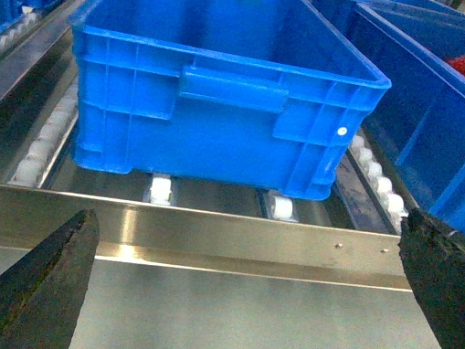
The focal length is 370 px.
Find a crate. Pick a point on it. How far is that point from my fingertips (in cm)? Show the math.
Where the fingertips would meet: at (239, 220), depth ≈ 10.1 cm
Crate: at (216, 77), depth ≈ 33.7 cm
Forward = object depth − fingertip depth = 33.7 − 10.1 = 23.6 cm
Right of the fingertips ≈ -0.1 cm
Down from the fingertips ≈ -7.8 cm
Distance = √(forward² + right² + down²) = √(23.6² + (-0.1)² + (-7.8)²) = 24.9 cm
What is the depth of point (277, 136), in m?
0.38
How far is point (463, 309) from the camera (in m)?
0.07
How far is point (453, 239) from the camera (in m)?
0.08
